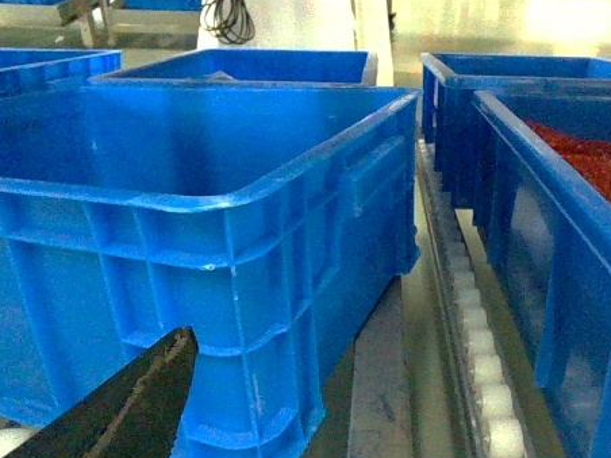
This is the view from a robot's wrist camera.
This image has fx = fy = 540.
Input: Using depth, how far is the surface at (169, 216) from the box at (158, 241) in mm?
Output: About 15 millimetres
Input: For this image, determine the depth of the surface at (502, 174). I need it in mm.
Output: About 496 millimetres
Input: Which is farther out, the surface at (565, 269) or the surface at (141, 214)?
Output: The surface at (565, 269)
Input: camera to the box at (158, 241) distance pls
I need it in mm.
Output: About 244 millimetres
Input: What's the depth of the surface at (169, 216) in this frame in mm?
Output: About 236 millimetres
Input: The surface at (502, 174) from the surface at (323, 120), distance in mm?
Output: About 185 millimetres
Input: What is the depth value of the surface at (323, 120) in mm?
Output: About 551 millimetres
Input: What's the camera's distance to the surface at (189, 57) in mm?
Output: About 980 millimetres
